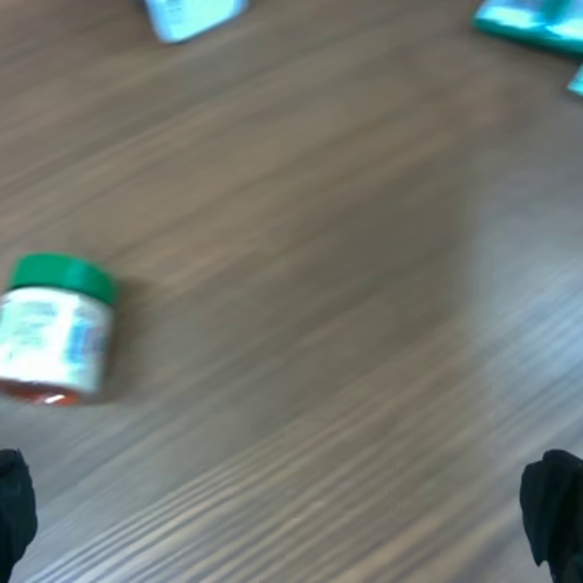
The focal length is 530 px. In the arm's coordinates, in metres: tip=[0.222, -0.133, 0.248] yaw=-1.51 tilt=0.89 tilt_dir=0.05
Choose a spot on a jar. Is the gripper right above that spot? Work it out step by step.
Jar: at (42, 366)
Spot straight below the gripper: (275, 518)
Gap right in the image ≈ -0.136 m
Gap up in the image ≈ 0.077 m
Image right, in the arm's axes = (cos(yaw), sin(yaw)) = (cos(-1.51), sin(-1.51)) = (0.061, -0.998)
Image up, in the arm's axes = (-sin(yaw), cos(yaw)) = (0.998, 0.061)
Move = gap right × image right + gap up × image up = -0.136 × (0.061, -0.998) + 0.077 × (0.998, 0.061) = (0.069, 0.140) m
New position = tip + move = (0.222, -0.133) + (0.069, 0.140) = (0.291, 0.007) m
Distance to move = √(0.069² + 0.140²) = 0.156 m
Lined up (within 0.02 m)? 0.156 ≥ 0.02, so no
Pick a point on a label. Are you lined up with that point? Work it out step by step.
Label: at (52, 324)
Spot straight below the gripper: (275, 518)
Gap right in the image ≈ -0.134 m
Gap up in the image ≈ 0.103 m
Image right, in the arm's axes = (cos(yaw), sin(yaw)) = (cos(-1.51), sin(-1.51)) = (0.061, -0.998)
Image up, in the arm's axes = (-sin(yaw), cos(yaw)) = (0.998, 0.061)
Move = gap right × image right + gap up × image up = -0.134 × (0.061, -0.998) + 0.103 × (0.998, 0.061) = (0.095, 0.140) m
New position = tip + move = (0.222, -0.133) + (0.095, 0.140) = (0.317, 0.007) m
Distance to move = √(0.095² + 0.140²) = 0.169 m
Lined up (within 0.02 m)? 0.169 ≥ 0.02, so no
